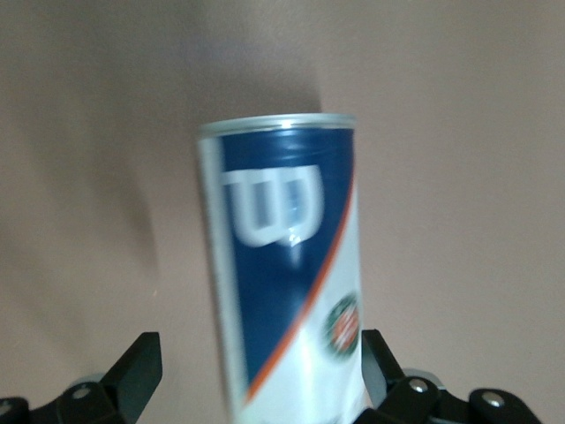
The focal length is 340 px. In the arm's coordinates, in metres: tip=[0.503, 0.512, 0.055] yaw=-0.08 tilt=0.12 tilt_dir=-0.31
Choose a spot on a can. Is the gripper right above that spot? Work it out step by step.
Can: at (279, 171)
Going straight down, the gripper lands at: (261, 337)
Gap right in the picture ≈ 0.009 m
Gap up in the picture ≈ 0.079 m
Picture right, in the arm's axes = (cos(yaw), sin(yaw)) = (cos(-0.08), sin(-0.08)) = (0.997, -0.080)
Picture up, in the arm's axes = (-sin(yaw), cos(yaw)) = (0.080, 0.997)
Move = gap right * picture right + gap up * picture up = 0.009 * (0.997, -0.080) + 0.079 * (0.080, 0.997) = (0.015, 0.078) m
Goal = tip + move = (0.503, 0.512) + (0.015, 0.078) = (0.518, 0.590) m
Length of the move = sqrt(0.015^2 + 0.078^2) = 0.079 m
Lined up (within 0.02 m)? 0.079 >= 0.02, so no
